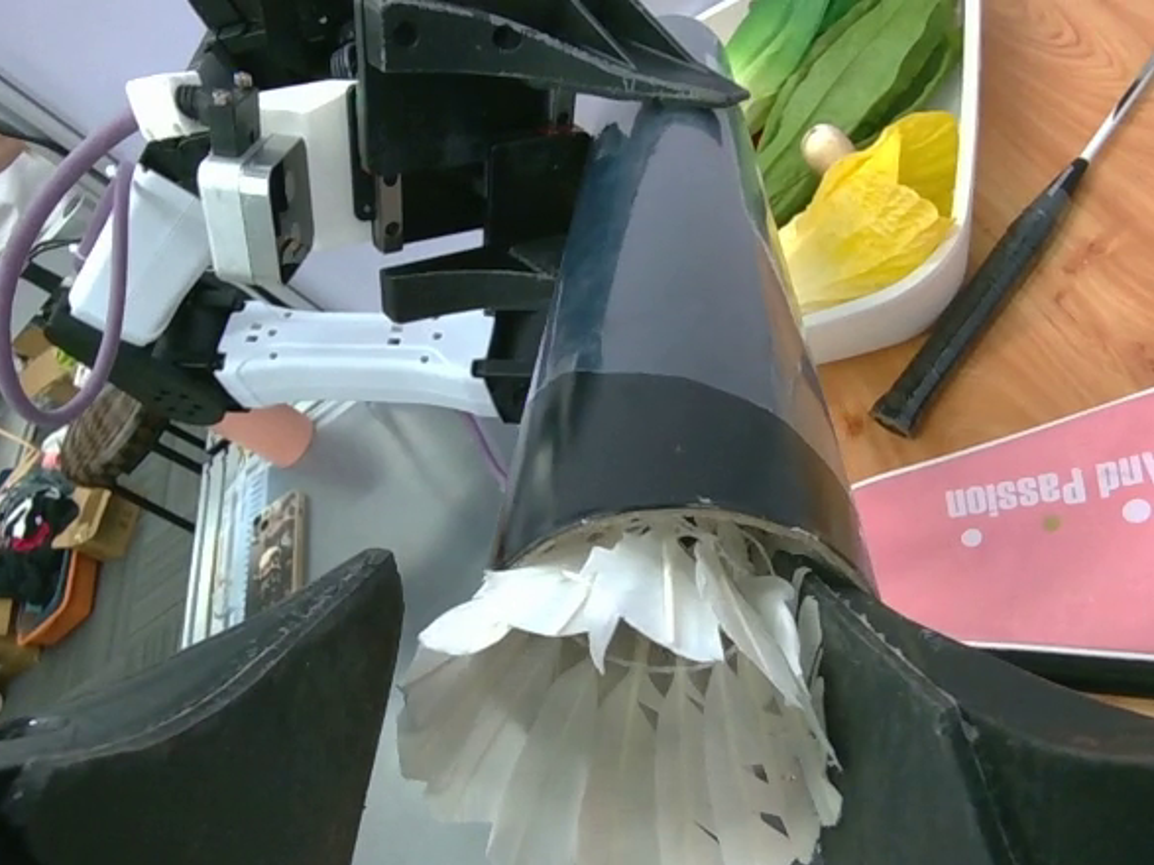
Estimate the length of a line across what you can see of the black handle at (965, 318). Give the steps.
Actual size ~ 20.9 cm
Edges: (888, 427), (1080, 159)
Size in pixels = sqrt((1080 - 888)**2 + (427 - 159)**2) = 330 px
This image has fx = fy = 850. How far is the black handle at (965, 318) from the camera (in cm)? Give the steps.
Depth = focal length * actual size / size in pixels = 850 * 20.9 / 330 = 53.8 cm
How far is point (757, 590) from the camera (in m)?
0.122
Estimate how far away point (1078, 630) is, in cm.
39.7
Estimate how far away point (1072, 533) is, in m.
0.413
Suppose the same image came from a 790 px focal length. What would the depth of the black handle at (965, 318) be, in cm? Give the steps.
Depth = focal length * actual size / size in pixels = 790 * 20.9 / 330 = 50.0 cm
